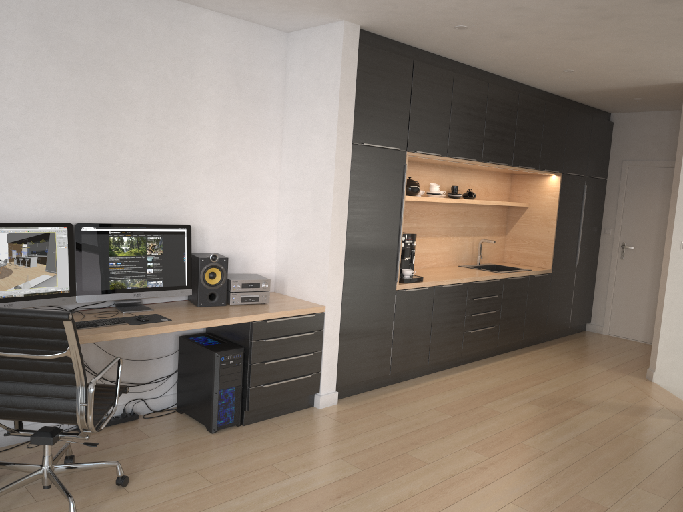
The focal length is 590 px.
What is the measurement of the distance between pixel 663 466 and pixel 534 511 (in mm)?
1185

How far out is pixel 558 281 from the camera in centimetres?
666

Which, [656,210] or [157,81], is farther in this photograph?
[656,210]

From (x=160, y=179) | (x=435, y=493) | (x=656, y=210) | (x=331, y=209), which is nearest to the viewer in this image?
(x=435, y=493)

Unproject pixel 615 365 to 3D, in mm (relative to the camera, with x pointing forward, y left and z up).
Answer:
(5945, -2759, -1096)

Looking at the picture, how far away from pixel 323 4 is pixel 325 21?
1.25 feet

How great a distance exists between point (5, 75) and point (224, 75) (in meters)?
1.37

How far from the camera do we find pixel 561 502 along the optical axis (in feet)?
10.3

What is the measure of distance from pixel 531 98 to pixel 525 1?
2.54m

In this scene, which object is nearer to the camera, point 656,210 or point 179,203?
point 179,203

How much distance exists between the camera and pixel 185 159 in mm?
3936

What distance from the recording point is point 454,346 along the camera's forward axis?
211 inches

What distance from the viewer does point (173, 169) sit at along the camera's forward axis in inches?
153

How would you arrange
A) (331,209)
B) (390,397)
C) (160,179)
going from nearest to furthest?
(160,179) < (331,209) < (390,397)

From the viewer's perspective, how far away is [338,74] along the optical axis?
401cm

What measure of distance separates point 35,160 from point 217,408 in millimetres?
1795

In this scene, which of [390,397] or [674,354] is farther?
[674,354]

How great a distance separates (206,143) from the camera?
403cm

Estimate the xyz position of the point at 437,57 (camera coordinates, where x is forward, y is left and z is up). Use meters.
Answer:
(4.76, -0.77, 1.60)

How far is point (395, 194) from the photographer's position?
4.54 meters

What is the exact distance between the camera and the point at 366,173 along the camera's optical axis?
4.29 meters

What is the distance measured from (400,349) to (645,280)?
149 inches

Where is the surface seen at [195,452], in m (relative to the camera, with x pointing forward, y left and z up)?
(3.45, 0.85, -1.14)
